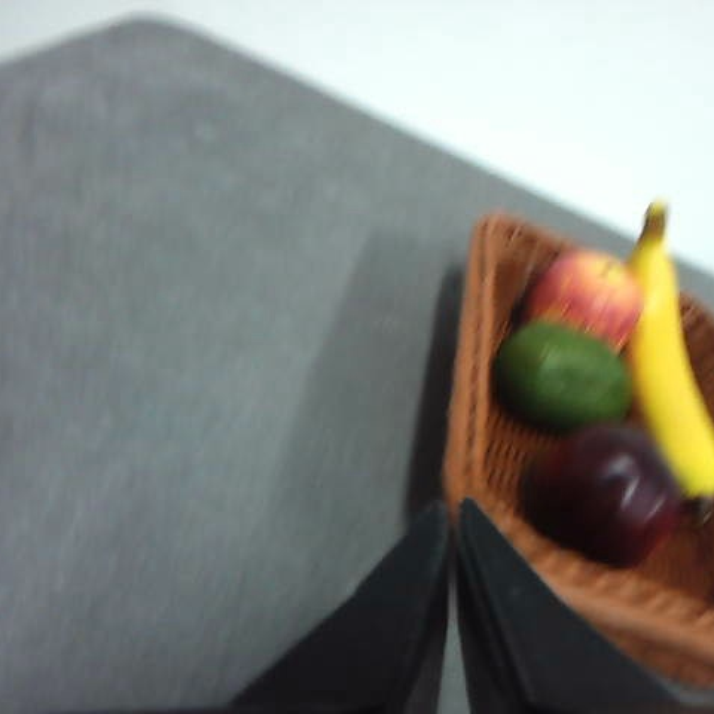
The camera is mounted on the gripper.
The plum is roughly 6 cm across.
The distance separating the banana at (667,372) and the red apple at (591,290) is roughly 7 cm.
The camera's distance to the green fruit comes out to 35 cm.
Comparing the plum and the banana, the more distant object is the banana.
